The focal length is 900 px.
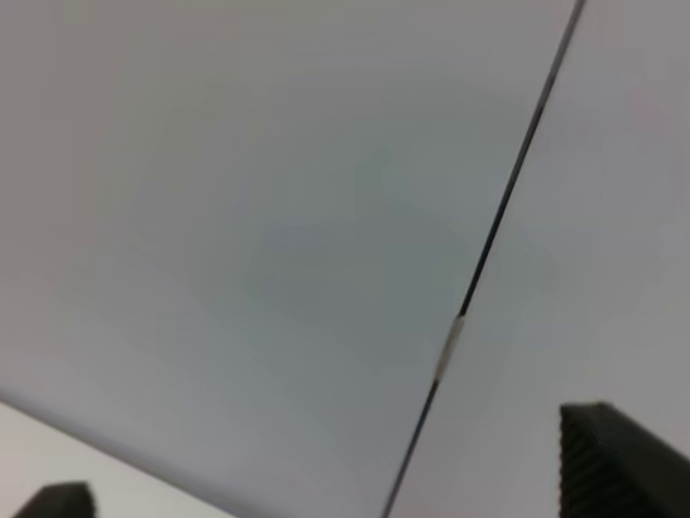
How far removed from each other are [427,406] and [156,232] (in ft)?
0.62

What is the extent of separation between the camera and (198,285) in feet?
1.78

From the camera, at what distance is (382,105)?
43.4cm

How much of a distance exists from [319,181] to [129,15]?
0.12 m

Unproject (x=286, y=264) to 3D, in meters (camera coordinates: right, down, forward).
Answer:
(-0.033, 0.003, 0.509)

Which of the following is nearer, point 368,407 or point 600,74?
point 600,74

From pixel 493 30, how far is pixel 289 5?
0.10m

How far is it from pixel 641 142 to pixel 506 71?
0.218ft

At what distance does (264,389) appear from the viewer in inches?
22.28

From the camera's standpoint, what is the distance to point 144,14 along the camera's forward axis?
461 millimetres

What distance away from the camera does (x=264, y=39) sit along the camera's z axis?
1.452ft

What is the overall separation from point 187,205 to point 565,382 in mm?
230

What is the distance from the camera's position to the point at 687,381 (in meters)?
0.44

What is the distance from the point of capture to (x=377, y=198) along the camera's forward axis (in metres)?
0.46

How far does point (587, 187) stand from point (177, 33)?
0.706 feet

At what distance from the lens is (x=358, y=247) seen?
19.03 inches

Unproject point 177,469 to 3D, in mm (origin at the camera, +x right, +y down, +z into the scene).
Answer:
(-118, 148, 638)

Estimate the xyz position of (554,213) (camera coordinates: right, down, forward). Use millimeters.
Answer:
(99, -22, 425)

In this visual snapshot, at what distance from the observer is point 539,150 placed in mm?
412
